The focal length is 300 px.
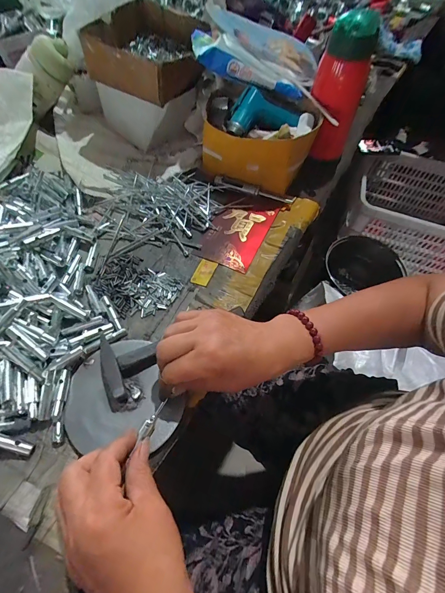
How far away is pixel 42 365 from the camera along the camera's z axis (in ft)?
1.072

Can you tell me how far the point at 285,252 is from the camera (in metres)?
0.451

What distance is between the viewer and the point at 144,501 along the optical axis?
0.804ft

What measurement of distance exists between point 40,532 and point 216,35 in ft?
2.217

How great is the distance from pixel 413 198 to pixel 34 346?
5.052ft

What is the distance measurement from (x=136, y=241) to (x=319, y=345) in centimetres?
30.2

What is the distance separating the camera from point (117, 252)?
441 millimetres

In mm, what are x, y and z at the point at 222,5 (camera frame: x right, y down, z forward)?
(0, -572, 592)

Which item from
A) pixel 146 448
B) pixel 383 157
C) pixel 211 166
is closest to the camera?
pixel 146 448

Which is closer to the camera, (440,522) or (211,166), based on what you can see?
(440,522)

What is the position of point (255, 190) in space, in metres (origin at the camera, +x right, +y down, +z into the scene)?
(0.055, -0.180, 0.510)

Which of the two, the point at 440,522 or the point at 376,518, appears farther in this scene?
the point at 376,518

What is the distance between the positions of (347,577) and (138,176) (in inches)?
21.59

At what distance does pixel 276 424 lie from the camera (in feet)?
1.420

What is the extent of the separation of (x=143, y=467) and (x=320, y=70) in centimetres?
63.3

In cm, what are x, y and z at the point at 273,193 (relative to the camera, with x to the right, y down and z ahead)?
(8.6, -17.5, 51.2)

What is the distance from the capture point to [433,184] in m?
1.275

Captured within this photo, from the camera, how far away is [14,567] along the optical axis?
0.256 metres

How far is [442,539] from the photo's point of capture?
200 millimetres

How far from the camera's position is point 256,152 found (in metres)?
0.458

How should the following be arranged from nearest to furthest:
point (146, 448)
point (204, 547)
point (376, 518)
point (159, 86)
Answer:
point (376, 518)
point (146, 448)
point (204, 547)
point (159, 86)

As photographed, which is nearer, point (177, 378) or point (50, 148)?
point (177, 378)

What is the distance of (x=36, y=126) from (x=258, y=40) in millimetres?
439
